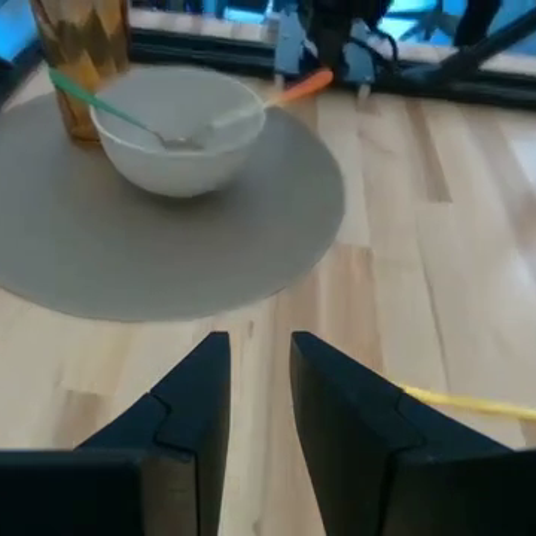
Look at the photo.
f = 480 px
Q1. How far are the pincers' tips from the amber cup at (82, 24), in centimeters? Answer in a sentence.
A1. From the fingertips, the distance to the amber cup at (82, 24) comes to 41.1 centimeters.

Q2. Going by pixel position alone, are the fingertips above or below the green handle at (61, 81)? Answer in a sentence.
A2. The fingertips appear below the green handle at (61, 81) in the camera image.

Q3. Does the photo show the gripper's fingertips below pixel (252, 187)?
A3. Yes.

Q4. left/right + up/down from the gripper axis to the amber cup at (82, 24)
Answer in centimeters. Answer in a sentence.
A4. The alignment correction needed for the amber cup at (82, 24) in gripper coordinates is 13.1 centimeters left and 11.7 centimeters up.

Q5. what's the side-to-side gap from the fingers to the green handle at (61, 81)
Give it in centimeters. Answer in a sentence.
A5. The lateral move that lines the hand up with the green handle at (61, 81) is 15.2 centimeters left.

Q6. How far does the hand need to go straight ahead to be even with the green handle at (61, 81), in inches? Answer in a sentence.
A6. Along the gripper's pointing direction, the green handle at (61, 81) lies ahead of the fingertips by 14.4 inches.

